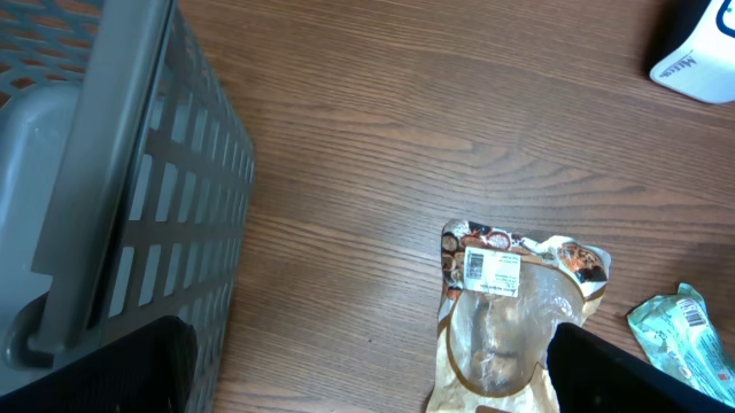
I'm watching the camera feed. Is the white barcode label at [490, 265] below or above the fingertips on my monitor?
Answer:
above
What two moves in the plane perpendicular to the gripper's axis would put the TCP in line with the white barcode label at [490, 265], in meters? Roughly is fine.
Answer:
0.11 right, 0.12 down
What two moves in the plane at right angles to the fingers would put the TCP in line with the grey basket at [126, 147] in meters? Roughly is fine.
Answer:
0.07 left, 0.04 up
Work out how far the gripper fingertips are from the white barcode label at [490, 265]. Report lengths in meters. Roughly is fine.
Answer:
0.27
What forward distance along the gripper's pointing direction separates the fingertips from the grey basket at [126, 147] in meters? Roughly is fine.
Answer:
0.03
